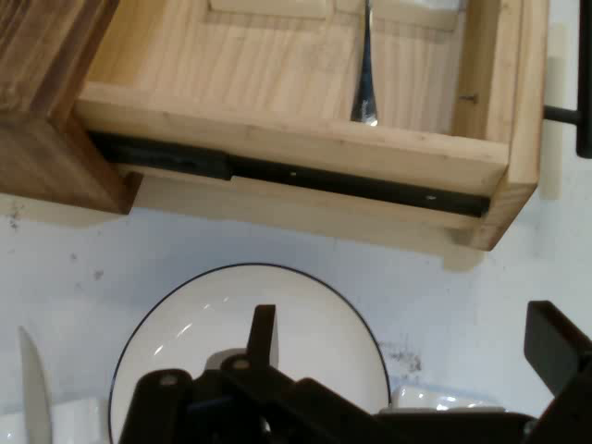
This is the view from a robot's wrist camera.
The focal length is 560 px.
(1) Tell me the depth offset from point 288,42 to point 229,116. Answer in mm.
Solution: -151 millimetres
